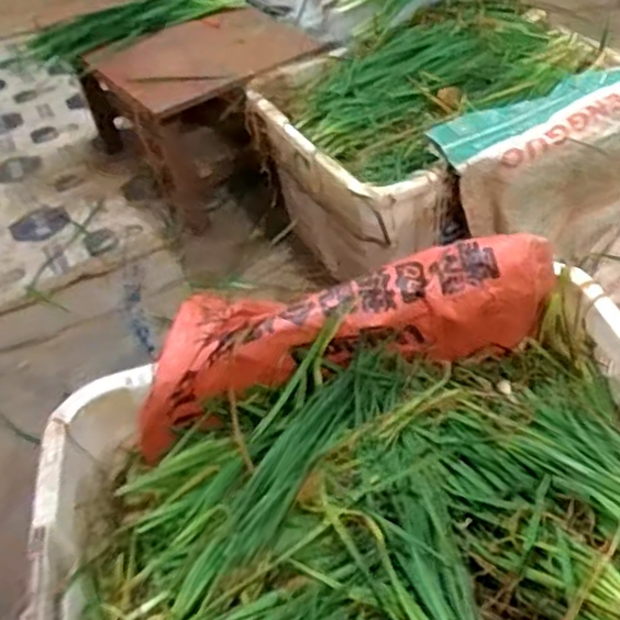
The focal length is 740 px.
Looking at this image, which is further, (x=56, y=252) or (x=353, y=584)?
(x=56, y=252)

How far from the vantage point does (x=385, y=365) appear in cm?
98.8

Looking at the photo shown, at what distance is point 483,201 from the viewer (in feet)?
4.054

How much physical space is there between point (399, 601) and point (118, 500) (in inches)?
15.29

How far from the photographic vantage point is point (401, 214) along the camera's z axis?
4.012 feet

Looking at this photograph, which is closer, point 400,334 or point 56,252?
point 400,334

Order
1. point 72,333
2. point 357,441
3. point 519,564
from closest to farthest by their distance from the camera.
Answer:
point 519,564 → point 357,441 → point 72,333

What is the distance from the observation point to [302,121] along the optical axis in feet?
4.877

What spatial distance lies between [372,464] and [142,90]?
38.45 inches

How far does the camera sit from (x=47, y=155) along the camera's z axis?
7.502ft

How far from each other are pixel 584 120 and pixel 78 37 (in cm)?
118.9

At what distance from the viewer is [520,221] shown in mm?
1311

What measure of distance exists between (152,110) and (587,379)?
3.161 ft

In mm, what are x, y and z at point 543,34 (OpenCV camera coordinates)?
(485, -573, 1439)

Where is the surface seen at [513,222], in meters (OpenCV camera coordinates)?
(0.375, -0.160, 1.308)

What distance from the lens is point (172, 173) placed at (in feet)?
6.226

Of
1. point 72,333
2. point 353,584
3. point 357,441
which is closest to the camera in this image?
point 353,584

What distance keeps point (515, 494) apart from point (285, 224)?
104.7 centimetres

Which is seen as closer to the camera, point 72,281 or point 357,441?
point 357,441

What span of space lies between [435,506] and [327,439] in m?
0.181

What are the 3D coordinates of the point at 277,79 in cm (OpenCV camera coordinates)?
(-6.5, -48.3, 153.5)

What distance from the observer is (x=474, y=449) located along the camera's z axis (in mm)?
873

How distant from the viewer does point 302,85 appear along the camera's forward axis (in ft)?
4.963
